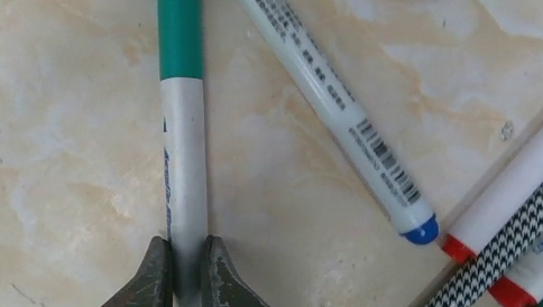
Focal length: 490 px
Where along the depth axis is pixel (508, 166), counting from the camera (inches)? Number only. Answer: 5.8
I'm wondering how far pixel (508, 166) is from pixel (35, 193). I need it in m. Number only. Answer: 0.143
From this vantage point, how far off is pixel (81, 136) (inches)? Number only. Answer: 5.8
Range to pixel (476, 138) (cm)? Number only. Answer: 15.2
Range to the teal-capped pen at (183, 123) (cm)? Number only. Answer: 13.7
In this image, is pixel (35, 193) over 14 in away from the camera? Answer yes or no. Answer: no
